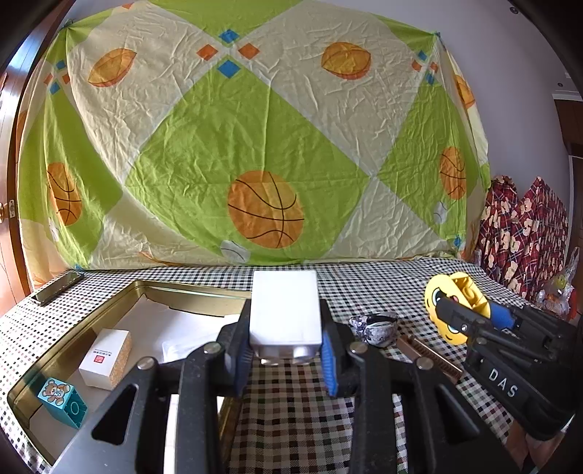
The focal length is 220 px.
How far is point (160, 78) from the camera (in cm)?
30.7
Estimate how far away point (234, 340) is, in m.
0.083
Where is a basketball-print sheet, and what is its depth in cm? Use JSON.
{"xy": [254, 132], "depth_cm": 38.5}
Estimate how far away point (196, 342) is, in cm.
22.8
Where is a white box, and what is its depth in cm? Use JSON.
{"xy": [286, 323], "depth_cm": 9.4}
